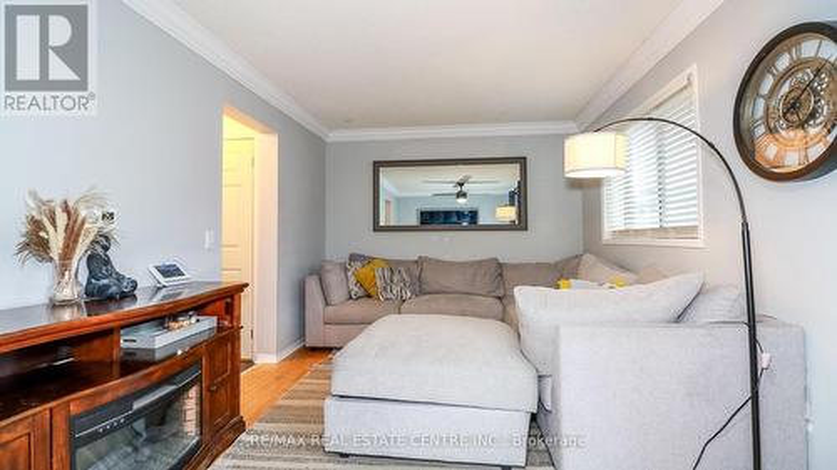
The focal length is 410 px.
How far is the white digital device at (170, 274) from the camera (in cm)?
218.8
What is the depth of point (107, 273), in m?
1.748
